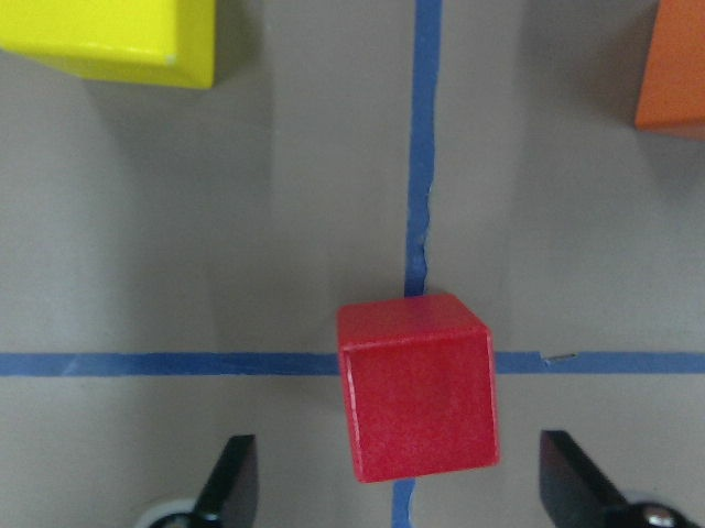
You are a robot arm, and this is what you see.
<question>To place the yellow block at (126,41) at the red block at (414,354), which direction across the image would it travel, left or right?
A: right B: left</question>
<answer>A</answer>
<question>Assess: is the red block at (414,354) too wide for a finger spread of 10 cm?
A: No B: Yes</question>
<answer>A</answer>
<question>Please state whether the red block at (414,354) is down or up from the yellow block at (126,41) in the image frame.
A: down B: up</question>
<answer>A</answer>
